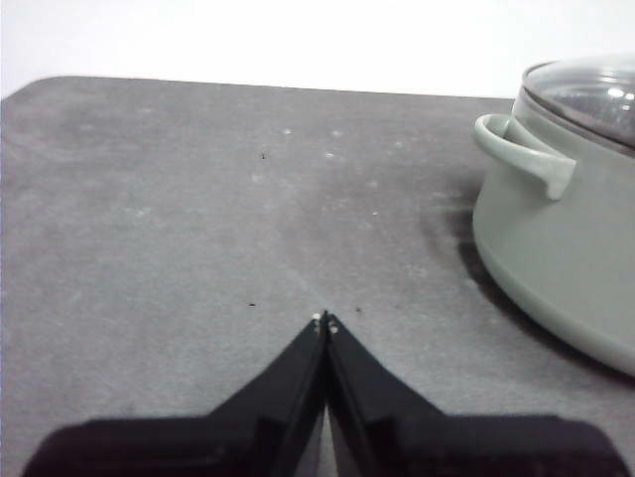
<question>Please report the distance between the lens and the pot at [562, 238].</question>
<answer>0.265m</answer>
<question>Need depth of the surface at [258, 69] from the camera.</question>
<answer>0.739m</answer>
<question>how far is the surface at [71, 123] from the pot at [562, 238] in real life</question>
<answer>0.548m</answer>
<question>Which one is deeper in the image, the surface at [147, 56] or the surface at [58, 251]?</question>
<answer>The surface at [147, 56]</answer>
<question>Estimate how far from the lens the surface at [284, 155] is.</question>
<answer>0.523m</answer>
<question>What's the 3D distance the surface at [147, 56] to the surface at [284, 155]?</question>
<answer>0.353m</answer>
